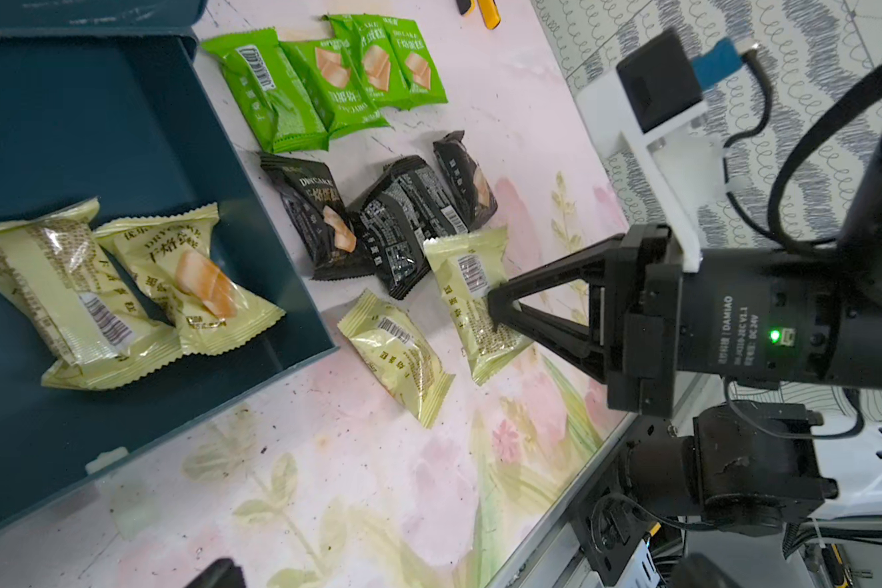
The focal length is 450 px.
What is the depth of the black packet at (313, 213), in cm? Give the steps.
Physical size ≈ 3.3 cm
Edges: (293, 223), (342, 200)
Size in pixels = sqrt((342 - 293)^2 + (223 - 200)^2) = 54 px
Distance from the camera = focal length * physical size / size in pixels = 450 * 3.3 / 54 = 27.5 cm
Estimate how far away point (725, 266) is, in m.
0.203
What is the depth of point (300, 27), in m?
0.332
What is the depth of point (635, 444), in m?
0.431
